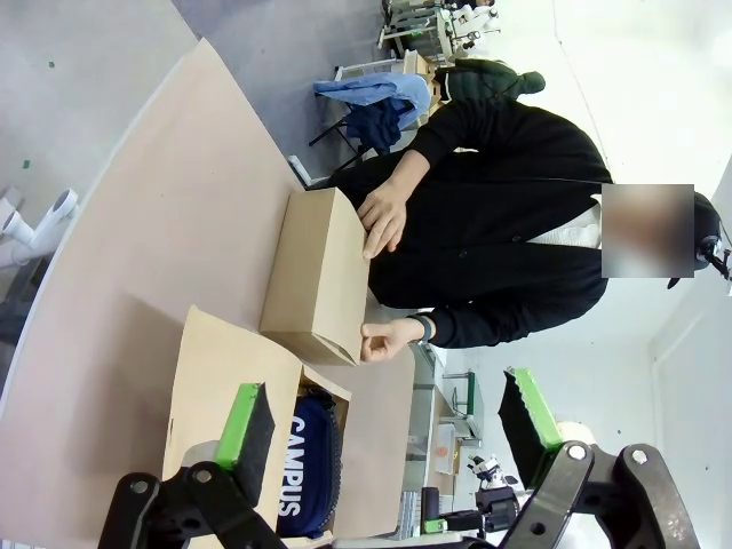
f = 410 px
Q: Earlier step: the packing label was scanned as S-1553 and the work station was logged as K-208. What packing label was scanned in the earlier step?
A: S-1553
Q: Work out how far point [273, 199] is from the camera's viewpoint.
A: Approximately 62.5 cm.
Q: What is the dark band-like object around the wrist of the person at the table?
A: Apparently a wristwatch
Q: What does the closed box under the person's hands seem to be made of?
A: Brown cardboard
Q: Estimate depth: point [641, 382].
A: Approximately 352.6 cm.
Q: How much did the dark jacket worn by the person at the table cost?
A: The photo can't tell that.
Q: Calculate the distance from point [390, 213] to the pouch at [303, 475].
A: Approximately 47.3 cm.
